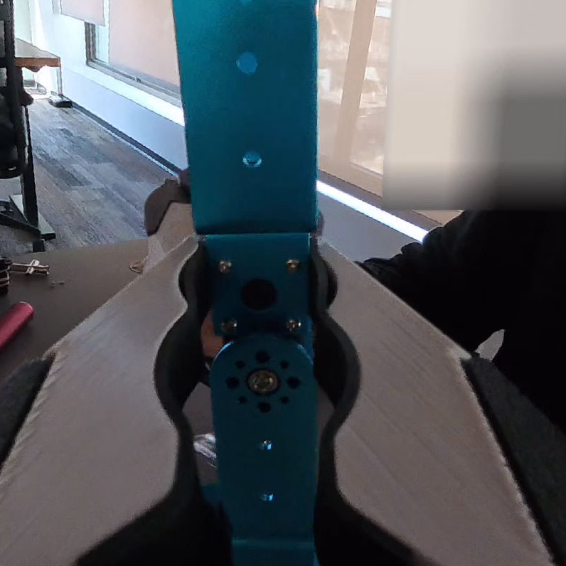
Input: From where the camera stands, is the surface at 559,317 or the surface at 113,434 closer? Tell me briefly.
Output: The surface at 113,434 is the nearer one.
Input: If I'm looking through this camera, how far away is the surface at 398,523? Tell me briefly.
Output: About 2.7 in.
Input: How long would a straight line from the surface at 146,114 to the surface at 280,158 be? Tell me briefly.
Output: Best guess: 154.0 in.
